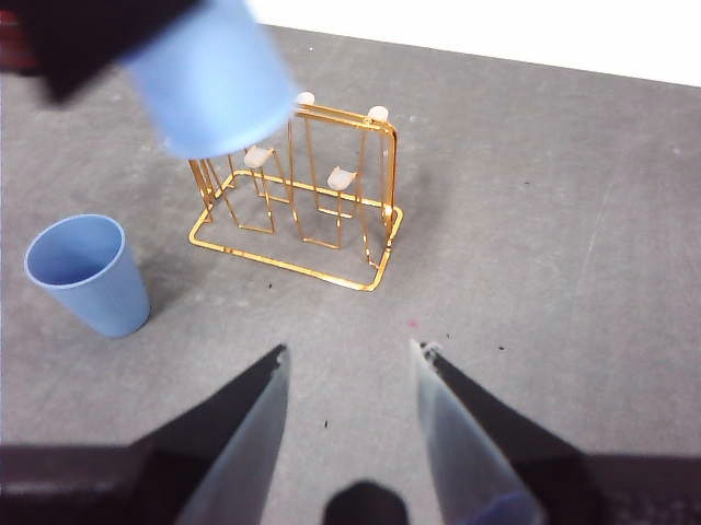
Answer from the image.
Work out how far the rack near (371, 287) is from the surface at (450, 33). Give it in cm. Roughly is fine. Around 49 cm, point to point.
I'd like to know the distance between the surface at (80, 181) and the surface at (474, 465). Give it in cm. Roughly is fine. Estimated: 67 cm.
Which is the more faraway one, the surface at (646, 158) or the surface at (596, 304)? That's the surface at (646, 158).
